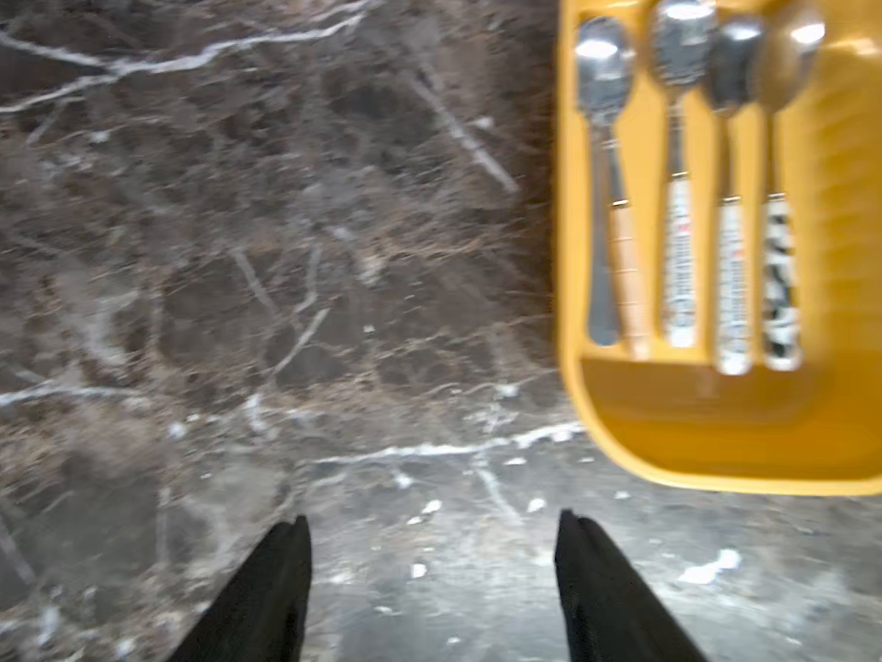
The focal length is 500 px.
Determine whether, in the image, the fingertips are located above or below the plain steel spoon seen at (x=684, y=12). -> below
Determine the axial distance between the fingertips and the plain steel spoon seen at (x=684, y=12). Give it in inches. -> 8.7
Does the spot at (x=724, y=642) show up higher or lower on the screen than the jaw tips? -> lower
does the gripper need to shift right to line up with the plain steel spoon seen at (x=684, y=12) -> yes
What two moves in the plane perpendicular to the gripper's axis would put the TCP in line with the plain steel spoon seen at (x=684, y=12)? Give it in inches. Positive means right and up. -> 5.3, 3.1
